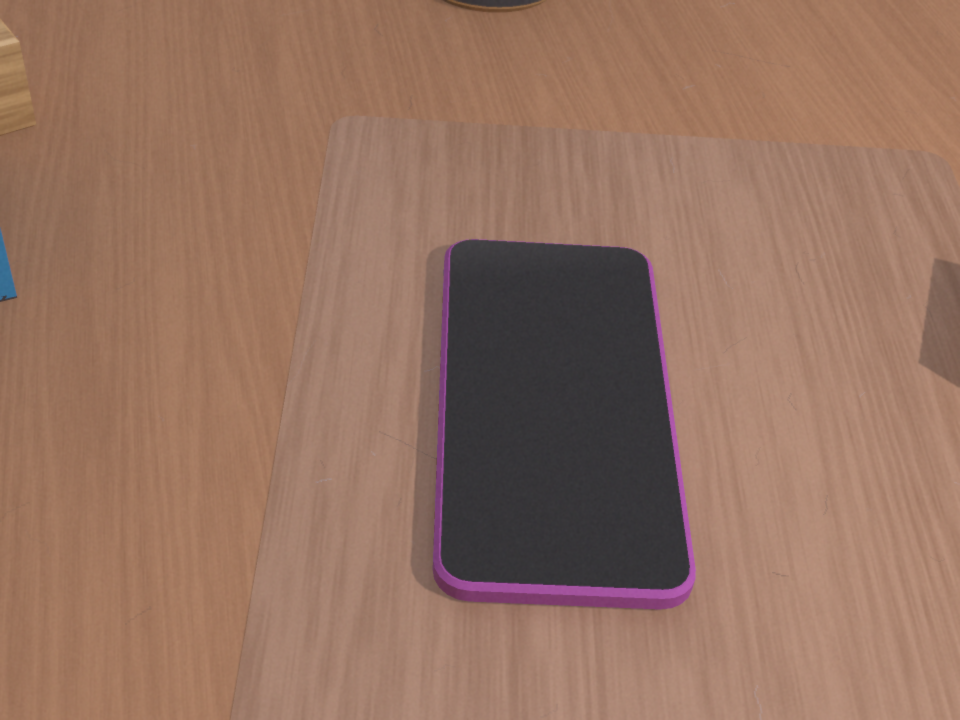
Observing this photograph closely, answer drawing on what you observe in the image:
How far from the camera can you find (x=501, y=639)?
0.357 m

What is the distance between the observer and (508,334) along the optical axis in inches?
17.06

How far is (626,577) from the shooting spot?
1.196 feet

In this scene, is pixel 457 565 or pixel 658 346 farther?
pixel 658 346

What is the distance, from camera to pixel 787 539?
1.275 ft

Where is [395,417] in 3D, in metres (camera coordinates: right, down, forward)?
(-0.027, 0.018, 0.414)

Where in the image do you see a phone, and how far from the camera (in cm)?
(557, 431), 40.3 cm

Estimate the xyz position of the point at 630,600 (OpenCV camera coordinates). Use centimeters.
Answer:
(4.2, 6.7, 36.3)

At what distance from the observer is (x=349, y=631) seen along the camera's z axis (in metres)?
0.355

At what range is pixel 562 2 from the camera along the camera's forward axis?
0.614 metres

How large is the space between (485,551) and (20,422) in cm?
15.2

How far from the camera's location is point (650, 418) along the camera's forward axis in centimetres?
41.0

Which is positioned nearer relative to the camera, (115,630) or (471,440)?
(115,630)

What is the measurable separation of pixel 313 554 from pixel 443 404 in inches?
2.58

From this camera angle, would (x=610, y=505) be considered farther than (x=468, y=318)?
No

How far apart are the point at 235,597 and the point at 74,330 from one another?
0.408 ft

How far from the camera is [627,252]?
18.45 inches

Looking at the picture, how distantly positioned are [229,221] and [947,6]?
377mm
